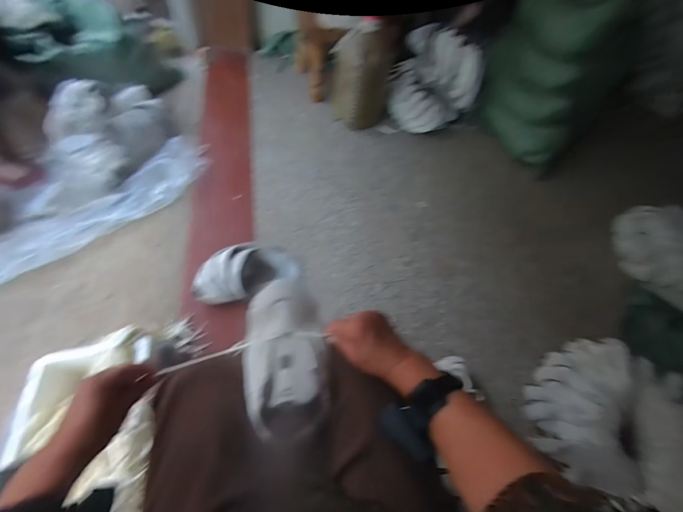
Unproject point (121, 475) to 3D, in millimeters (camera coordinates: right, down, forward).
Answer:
(-395, 394, 581)

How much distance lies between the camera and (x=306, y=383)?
43.2 cm

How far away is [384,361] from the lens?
1.309 feet

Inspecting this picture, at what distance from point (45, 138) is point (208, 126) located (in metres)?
0.59

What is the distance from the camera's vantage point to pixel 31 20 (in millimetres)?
1299

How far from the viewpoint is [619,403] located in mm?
769

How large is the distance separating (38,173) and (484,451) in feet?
5.46

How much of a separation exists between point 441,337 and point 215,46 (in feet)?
5.92

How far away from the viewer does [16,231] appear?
3.323 ft

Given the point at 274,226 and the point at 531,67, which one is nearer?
the point at 274,226

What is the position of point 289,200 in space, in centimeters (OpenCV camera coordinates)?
(-18.9, -20.1, 117.5)

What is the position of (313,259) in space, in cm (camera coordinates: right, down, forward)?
(-8.9, 1.0, 101.6)

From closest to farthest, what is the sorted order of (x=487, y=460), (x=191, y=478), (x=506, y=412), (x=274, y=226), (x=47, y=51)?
(x=487, y=460), (x=191, y=478), (x=506, y=412), (x=274, y=226), (x=47, y=51)

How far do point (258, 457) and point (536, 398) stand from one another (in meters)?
0.78

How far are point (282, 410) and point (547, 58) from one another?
1.60 metres

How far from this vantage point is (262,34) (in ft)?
5.48

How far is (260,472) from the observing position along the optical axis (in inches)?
15.77

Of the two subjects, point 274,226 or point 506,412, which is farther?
point 274,226

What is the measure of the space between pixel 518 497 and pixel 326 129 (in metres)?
1.44

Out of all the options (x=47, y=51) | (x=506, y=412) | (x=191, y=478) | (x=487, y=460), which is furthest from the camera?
(x=47, y=51)

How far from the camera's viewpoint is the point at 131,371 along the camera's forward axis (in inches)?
16.10

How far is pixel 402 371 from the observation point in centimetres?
39.0

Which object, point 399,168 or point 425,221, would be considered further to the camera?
point 399,168
